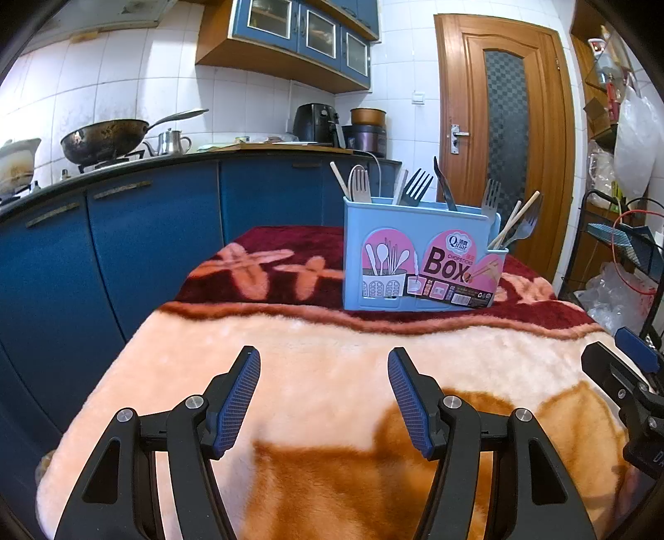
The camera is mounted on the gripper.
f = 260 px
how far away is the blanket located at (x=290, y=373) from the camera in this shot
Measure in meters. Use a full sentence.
Measured from the camera, the blanket located at (x=290, y=373) is 0.177 metres away.
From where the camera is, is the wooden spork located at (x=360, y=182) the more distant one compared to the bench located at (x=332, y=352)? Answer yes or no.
yes
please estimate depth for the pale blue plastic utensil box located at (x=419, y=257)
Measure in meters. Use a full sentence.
Looking through the camera, the pale blue plastic utensil box located at (x=419, y=257) is about 0.233 metres away.
